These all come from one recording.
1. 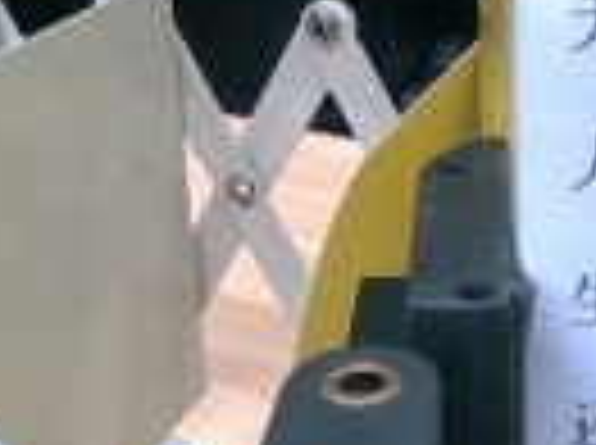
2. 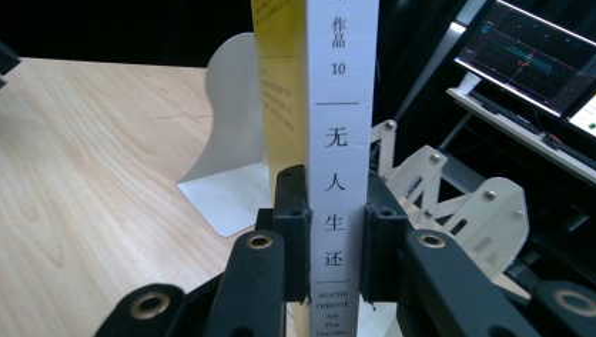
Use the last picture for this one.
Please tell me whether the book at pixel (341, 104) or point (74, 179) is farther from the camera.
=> Point (74, 179)
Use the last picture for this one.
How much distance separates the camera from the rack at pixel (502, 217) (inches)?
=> Around 11.0 inches
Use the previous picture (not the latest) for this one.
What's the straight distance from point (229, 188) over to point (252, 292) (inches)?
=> Around 5.1 inches
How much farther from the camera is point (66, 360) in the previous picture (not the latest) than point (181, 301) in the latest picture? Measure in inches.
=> 8.1 inches
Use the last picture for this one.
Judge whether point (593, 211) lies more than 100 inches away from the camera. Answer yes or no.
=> No
